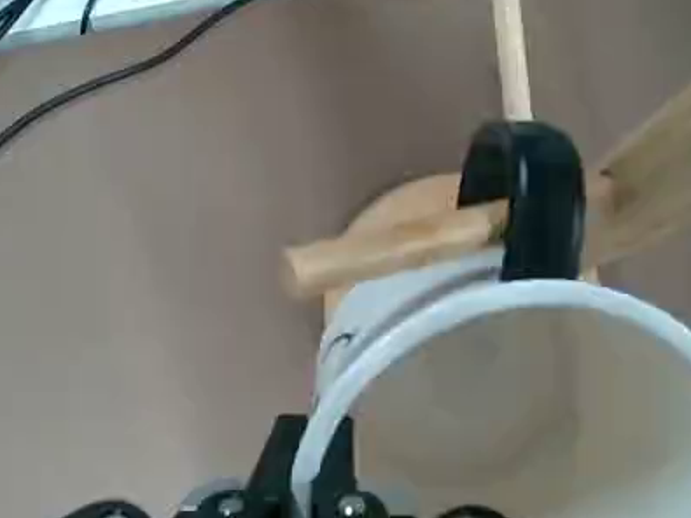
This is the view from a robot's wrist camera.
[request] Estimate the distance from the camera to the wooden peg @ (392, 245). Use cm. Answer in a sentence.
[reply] The camera is 13.3 centimeters from the wooden peg @ (392, 245).
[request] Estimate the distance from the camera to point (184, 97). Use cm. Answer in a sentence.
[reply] The camera is 39.4 centimeters from point (184, 97).
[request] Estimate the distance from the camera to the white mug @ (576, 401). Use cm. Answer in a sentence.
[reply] The camera is 18.1 centimeters from the white mug @ (576, 401).
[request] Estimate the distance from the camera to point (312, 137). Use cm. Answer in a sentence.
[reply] The camera is 39.3 centimeters from point (312, 137).
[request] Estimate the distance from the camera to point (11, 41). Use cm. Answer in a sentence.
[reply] The camera is 40.5 centimeters from point (11, 41).
